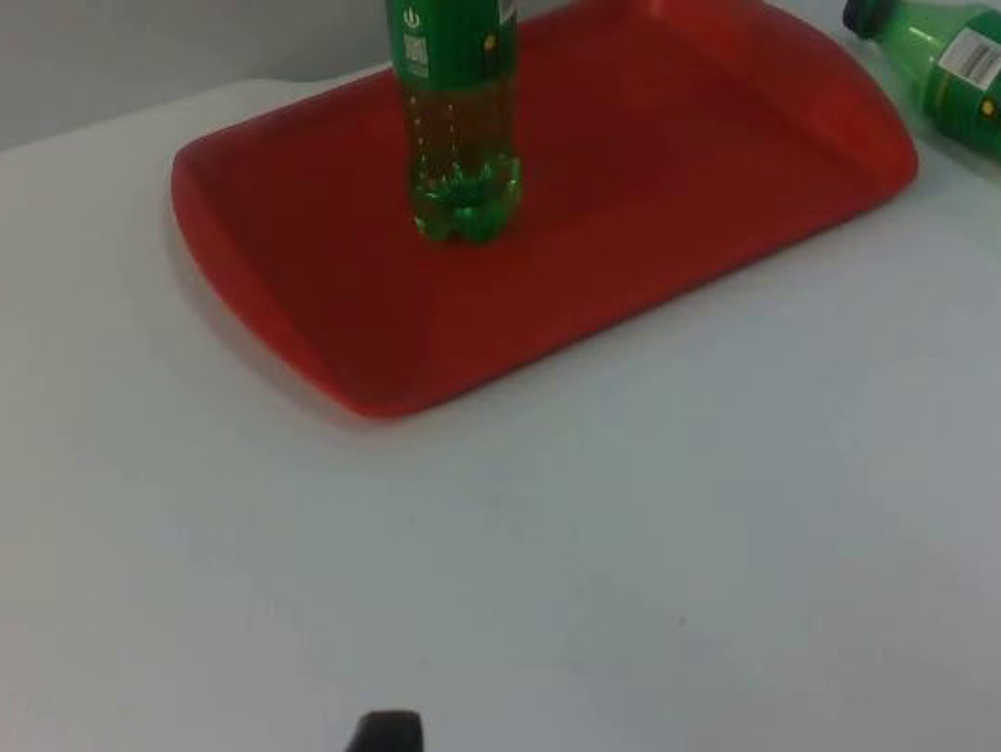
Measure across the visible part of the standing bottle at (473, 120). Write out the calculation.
True span ≈ 5.4 cm
Edge pixels: (405, 122), (514, 120)
Span in the image = sqrt((514 - 405)^2 + (122 - 120)^2) = 109 px
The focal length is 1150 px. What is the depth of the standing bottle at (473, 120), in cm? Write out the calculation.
Depth = focal length * true span / span in the image = 1150 * 5.4 / 109 = 57.0 cm
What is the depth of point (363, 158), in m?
0.672
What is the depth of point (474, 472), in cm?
51.9
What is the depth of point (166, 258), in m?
0.631
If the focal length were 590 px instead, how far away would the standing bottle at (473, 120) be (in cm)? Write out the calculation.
Depth = focal length * true span / span in the image = 590 * 5.4 / 109 = 29.2 cm
